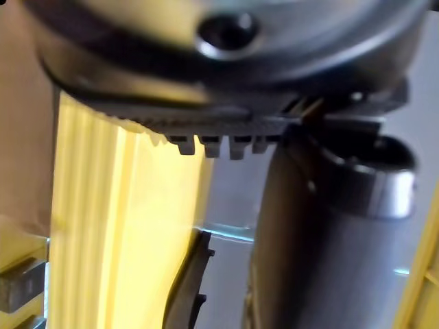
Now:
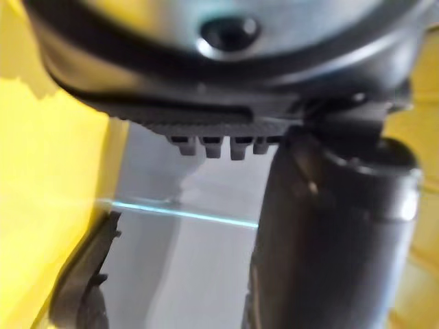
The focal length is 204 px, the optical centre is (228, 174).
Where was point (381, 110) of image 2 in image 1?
moved
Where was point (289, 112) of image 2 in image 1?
on the gripper
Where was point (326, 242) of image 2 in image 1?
on the gripper
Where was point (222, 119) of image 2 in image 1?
on the gripper
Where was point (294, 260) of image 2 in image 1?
on the gripper
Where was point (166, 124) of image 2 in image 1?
on the gripper
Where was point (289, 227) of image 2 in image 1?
on the gripper
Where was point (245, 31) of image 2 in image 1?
moved
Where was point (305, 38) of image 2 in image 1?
moved
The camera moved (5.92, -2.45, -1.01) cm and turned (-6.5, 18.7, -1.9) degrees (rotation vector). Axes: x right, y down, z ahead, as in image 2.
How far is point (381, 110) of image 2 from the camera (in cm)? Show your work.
Same point in image 1: it moved, so can't triangulate
Depth by eye ≈ 5.2 cm
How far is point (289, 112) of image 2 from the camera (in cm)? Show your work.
Same point in image 1: it moves with the camera, so can't triangulate
Depth by eye ≈ 5.7 cm
